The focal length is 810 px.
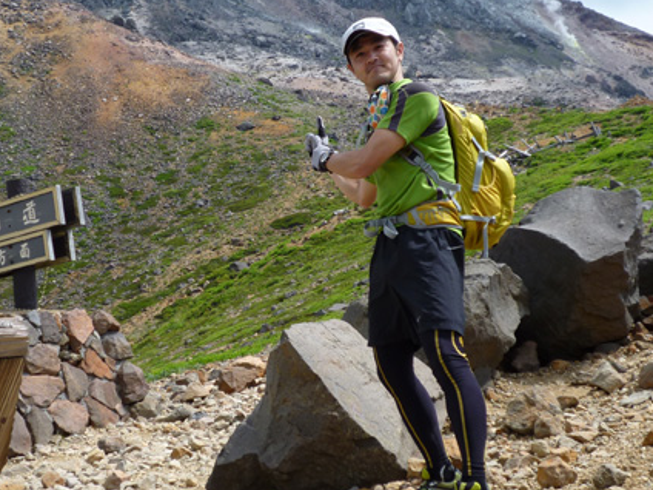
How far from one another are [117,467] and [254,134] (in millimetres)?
48486

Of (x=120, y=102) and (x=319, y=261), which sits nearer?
(x=319, y=261)

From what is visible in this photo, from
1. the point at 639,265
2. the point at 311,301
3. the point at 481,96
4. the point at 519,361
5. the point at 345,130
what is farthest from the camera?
the point at 481,96

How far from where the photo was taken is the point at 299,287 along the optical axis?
84.7ft

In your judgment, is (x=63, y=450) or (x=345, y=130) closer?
(x=63, y=450)

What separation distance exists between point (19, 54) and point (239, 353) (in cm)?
5412

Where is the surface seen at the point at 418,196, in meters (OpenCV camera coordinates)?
(0.43, -0.23, 3.87)

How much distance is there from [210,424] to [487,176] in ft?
16.9

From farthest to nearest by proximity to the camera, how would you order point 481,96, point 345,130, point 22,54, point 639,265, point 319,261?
point 481,96, point 22,54, point 345,130, point 319,261, point 639,265

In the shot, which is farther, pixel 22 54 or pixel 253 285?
pixel 22 54

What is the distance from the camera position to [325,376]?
16.4 ft

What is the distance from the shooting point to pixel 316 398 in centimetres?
490

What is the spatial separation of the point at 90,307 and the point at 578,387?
1247 inches

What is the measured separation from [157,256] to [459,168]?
3801 centimetres

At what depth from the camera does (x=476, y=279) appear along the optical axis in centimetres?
721

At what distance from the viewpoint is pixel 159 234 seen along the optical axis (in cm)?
4385

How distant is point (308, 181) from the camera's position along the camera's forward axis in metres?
46.6

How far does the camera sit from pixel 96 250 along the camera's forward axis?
42800mm

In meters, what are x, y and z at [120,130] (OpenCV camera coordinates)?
(-14.46, -8.07, 55.58)

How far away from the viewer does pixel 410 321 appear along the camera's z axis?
3898mm

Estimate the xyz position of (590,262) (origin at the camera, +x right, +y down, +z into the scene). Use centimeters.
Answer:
(242, 16, 764)

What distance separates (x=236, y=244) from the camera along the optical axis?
3956cm

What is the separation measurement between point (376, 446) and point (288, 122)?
52028 mm
